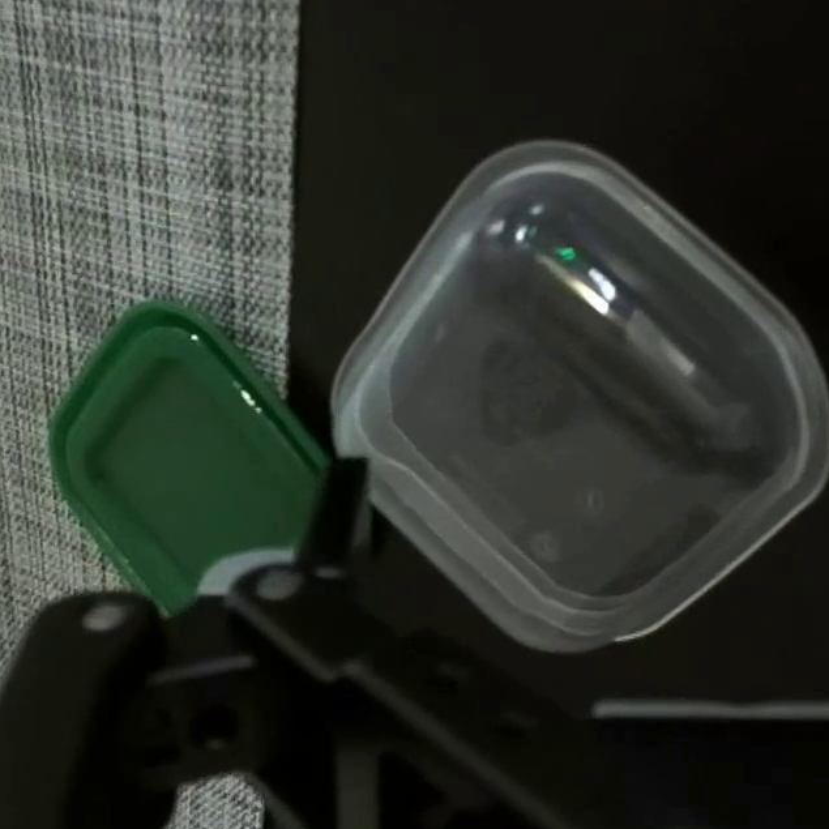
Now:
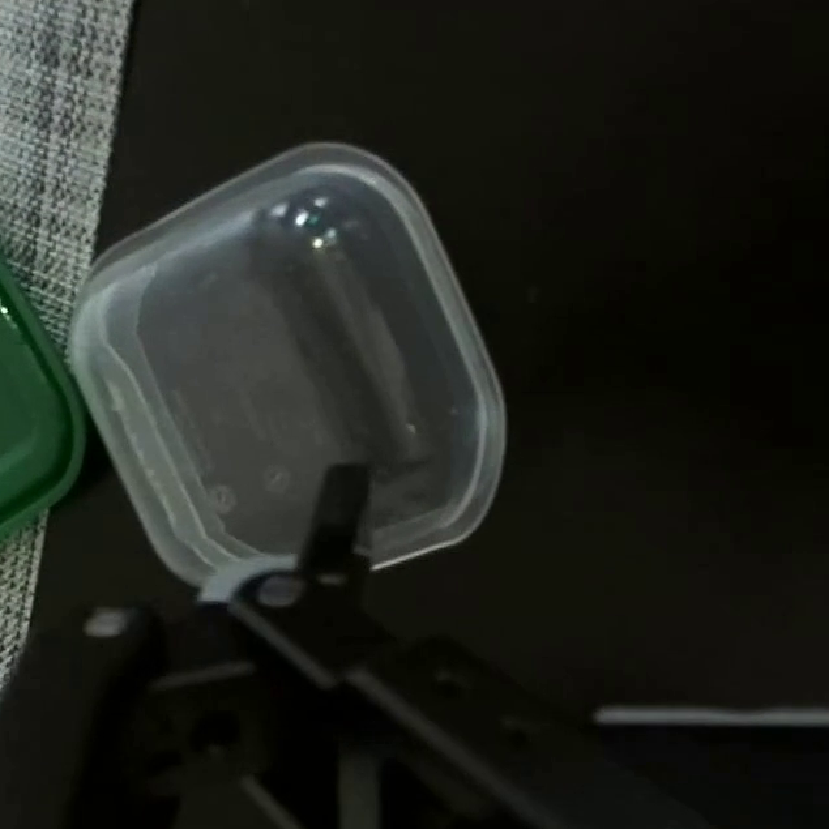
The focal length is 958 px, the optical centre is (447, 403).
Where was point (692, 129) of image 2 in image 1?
out of view
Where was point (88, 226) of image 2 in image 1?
[279, 336]
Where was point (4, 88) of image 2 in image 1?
[185, 214]
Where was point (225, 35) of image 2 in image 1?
[388, 141]
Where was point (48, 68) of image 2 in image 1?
[224, 191]
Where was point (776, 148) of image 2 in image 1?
out of view
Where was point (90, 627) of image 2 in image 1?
on the gripper
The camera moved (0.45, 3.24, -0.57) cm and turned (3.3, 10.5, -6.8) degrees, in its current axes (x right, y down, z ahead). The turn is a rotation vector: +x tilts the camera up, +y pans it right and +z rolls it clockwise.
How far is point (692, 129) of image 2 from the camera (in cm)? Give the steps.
Same point in image 1: out of view, so can't triangulate
Depth by eye ≈ 18.0 cm
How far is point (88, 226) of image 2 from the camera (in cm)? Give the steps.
Same point in image 1: (279, 336)
Lens distortion: small
Without the rotation = (279, 336) rotated by (-3.3, -10.5, 6.8) degrees = (97, 358)
Parallax in y = 358 - 226 = 132 px
Pixels from centre = 358 - 403 = -45 px
Depth = (focal length · move down - pixels from centre · move ahead) / parallax = (958 · 3.24 - (-45) · (-0.57)) / 132 = (3103.92 - 25.65) / 132 = 3078.27 / 132 = 23.3 cm
